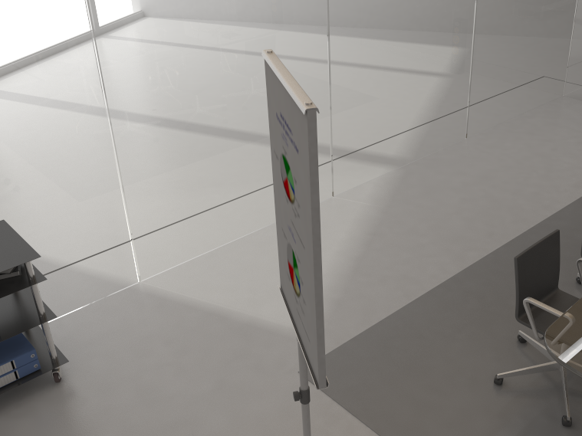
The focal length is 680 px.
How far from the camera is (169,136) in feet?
15.4

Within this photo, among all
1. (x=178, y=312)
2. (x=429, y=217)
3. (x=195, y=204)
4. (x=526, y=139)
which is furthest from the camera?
(x=526, y=139)

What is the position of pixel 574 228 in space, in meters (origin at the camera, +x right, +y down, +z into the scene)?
(2.25, 0.09, 5.27)

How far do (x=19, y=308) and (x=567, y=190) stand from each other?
14.6ft

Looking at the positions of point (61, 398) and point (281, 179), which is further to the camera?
point (61, 398)

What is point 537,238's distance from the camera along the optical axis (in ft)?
17.0

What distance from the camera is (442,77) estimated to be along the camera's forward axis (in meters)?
6.36

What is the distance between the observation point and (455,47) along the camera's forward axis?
6.33m

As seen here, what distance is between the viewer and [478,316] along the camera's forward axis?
14.4 ft

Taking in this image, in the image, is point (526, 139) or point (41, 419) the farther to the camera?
point (526, 139)

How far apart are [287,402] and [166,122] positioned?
80.1 inches

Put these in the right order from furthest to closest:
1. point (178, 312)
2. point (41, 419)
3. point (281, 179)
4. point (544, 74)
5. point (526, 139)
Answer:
point (544, 74), point (526, 139), point (178, 312), point (41, 419), point (281, 179)

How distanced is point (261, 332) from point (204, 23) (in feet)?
6.82

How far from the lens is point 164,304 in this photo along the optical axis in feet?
15.5

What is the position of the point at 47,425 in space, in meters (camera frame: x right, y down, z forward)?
(-1.32, 1.13, 3.80)

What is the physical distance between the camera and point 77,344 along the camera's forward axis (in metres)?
4.39

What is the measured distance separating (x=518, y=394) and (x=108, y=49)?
3.15 m

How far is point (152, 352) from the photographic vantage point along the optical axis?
428cm

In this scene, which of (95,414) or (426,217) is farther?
(426,217)

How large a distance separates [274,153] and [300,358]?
0.85 metres

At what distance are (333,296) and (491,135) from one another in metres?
3.27

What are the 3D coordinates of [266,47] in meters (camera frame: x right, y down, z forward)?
(-0.18, -1.24, 4.94)

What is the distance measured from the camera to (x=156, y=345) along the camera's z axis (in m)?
4.34
